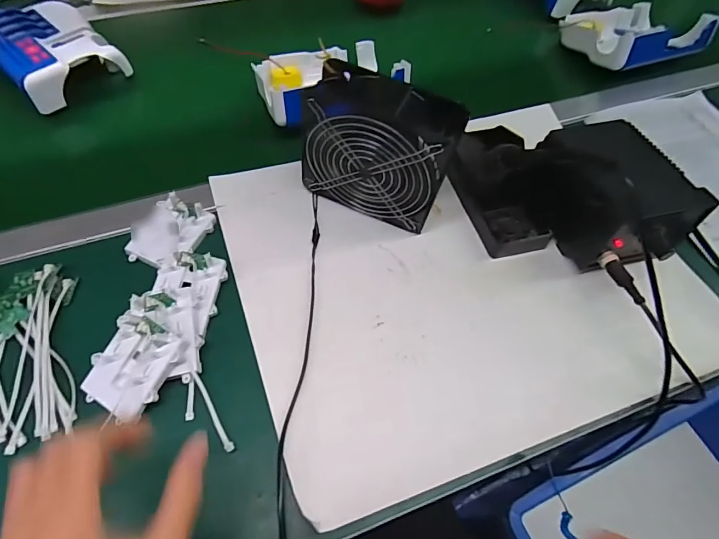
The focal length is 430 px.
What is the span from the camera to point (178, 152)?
69.7 centimetres

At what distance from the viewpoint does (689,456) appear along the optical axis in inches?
28.12

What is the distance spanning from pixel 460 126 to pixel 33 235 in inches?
18.93

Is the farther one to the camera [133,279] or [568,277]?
[568,277]

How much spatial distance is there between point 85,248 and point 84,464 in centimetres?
28.1

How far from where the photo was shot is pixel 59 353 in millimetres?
378

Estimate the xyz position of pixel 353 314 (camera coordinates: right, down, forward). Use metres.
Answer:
(-0.007, 0.045, 0.438)

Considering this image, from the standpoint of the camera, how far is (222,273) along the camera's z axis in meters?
0.43

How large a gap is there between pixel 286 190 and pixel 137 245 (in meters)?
0.18

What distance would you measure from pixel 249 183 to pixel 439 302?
0.853 ft

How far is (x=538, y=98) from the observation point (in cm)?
76.8

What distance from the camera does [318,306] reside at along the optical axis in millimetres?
440

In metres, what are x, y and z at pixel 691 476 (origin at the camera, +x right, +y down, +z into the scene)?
(0.515, 0.321, 0.719)

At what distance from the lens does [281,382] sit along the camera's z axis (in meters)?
0.39

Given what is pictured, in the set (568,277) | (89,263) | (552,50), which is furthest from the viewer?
(552,50)

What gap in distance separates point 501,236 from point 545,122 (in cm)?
22.5

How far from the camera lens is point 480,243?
0.50 m

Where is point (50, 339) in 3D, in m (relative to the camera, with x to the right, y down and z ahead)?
(-0.287, 0.065, 0.382)

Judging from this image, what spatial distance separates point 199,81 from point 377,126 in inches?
16.94

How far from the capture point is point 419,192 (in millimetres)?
428

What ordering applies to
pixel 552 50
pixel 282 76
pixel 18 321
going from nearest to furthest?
pixel 18 321, pixel 282 76, pixel 552 50

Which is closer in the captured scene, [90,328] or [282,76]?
[90,328]

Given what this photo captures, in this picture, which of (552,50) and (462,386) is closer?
(462,386)
